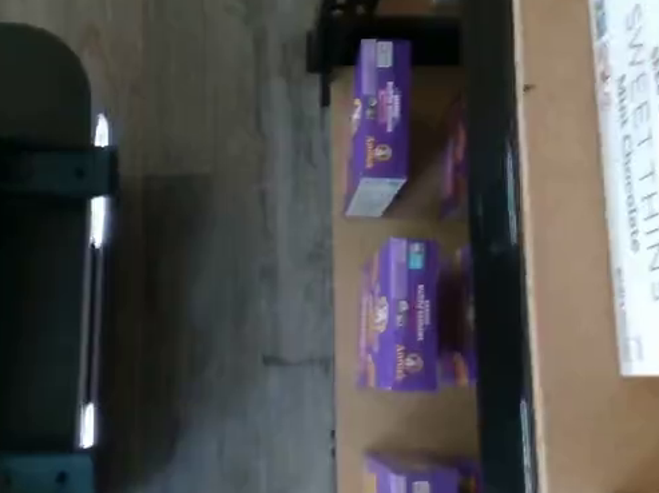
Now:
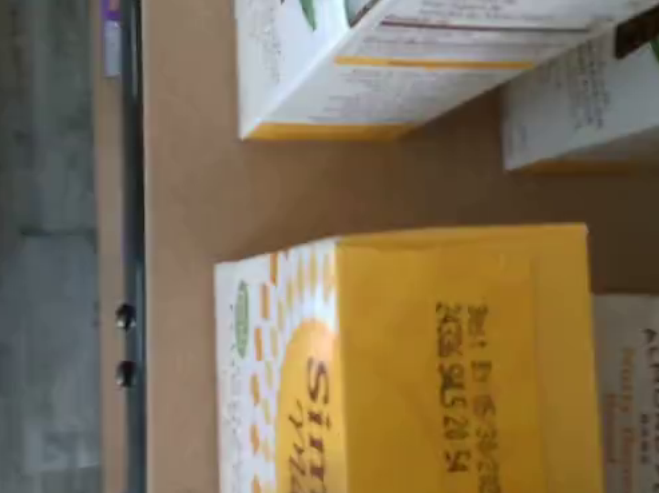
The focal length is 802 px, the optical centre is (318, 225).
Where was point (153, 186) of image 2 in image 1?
[547, 421]
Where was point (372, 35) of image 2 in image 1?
out of view
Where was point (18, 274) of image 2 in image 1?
[260, 401]
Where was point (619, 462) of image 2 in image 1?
out of view
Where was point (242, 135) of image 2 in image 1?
[626, 373]
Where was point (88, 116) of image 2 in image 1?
[324, 252]
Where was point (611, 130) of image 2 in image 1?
out of view
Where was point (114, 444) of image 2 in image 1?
out of view
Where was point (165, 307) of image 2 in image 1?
out of view
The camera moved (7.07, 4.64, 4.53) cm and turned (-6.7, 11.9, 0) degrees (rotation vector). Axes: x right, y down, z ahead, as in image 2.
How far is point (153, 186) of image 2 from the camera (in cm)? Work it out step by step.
Same point in image 1: (547, 421)
Lens distortion: small
Without the rotation = (547, 421) rotated by (6.7, -11.9, 0) degrees = (372, 319)
Disparity in x = 372 − 153 = 219 px
Pixels from centre = 372 − 318 = 54 px
Depth = (focal length × move right − pixels from centre × move ahead) / disparity = (802 × 7.07 − 54 × 4.53) / 219 = (5670.14 − 244.62) / 219 = 5425.52 / 219 = 24.8 cm
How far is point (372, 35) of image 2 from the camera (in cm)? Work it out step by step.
Same point in image 1: out of view, so can't triangulate
Depth ≈ 15.3 cm
